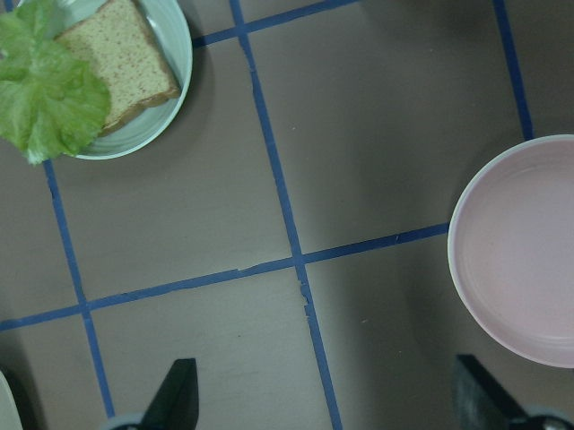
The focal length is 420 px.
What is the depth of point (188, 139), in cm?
43.2
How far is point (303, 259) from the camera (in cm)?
42.4
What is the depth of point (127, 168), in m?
0.441
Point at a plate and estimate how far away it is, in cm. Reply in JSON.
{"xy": [511, 232], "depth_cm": 39.2}
